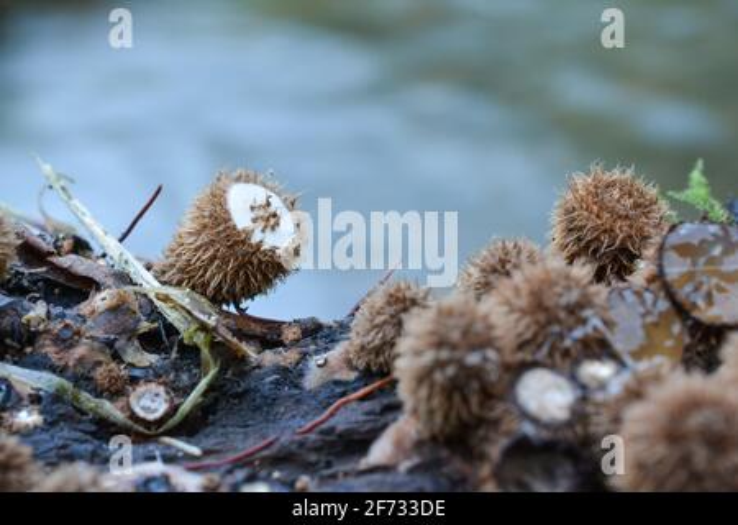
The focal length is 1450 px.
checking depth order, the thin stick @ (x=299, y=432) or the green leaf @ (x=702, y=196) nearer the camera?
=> The closer one is the thin stick.
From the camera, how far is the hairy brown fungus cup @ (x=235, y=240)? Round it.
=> Depth: 10 cm.
